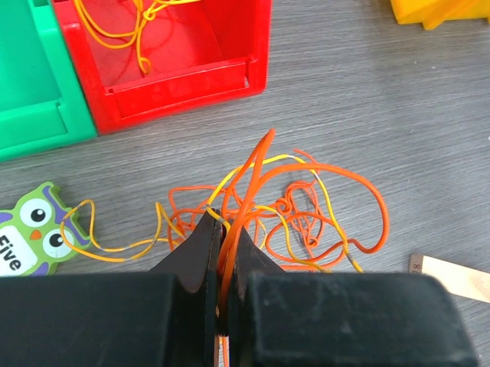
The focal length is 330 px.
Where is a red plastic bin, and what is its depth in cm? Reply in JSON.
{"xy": [205, 40], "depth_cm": 26.6}
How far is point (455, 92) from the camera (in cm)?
32.7
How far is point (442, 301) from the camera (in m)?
0.033
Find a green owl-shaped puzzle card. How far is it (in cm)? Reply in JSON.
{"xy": [15, 246], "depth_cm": 19.4}
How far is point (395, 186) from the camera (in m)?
0.291
